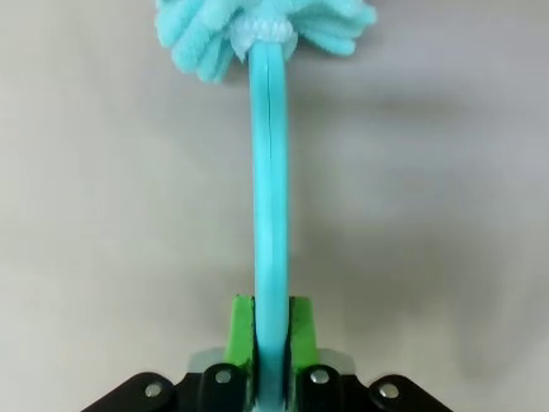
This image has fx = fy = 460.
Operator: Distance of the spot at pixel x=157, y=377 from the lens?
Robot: 0.104 m
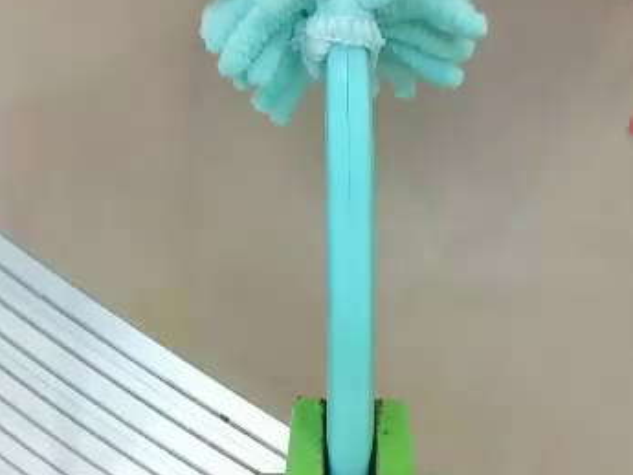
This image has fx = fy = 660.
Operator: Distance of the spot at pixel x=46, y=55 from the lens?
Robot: 0.460 m
